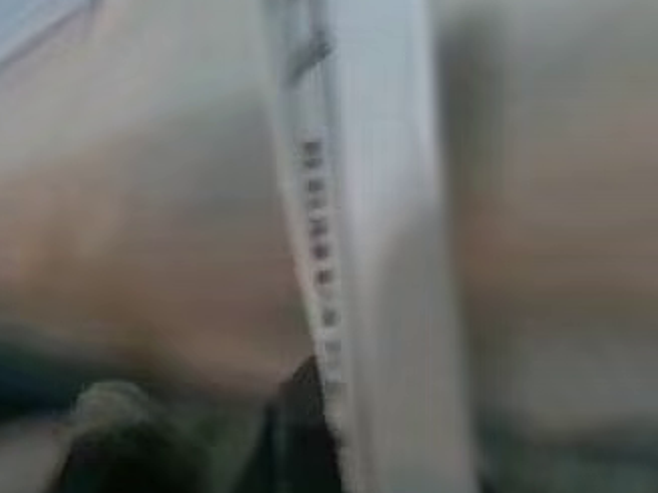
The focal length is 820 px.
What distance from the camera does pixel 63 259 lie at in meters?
0.391

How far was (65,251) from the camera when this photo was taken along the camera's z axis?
15.18 inches

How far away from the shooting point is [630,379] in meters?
0.272

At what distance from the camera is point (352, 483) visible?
6.8 centimetres

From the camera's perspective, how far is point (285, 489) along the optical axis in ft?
0.226
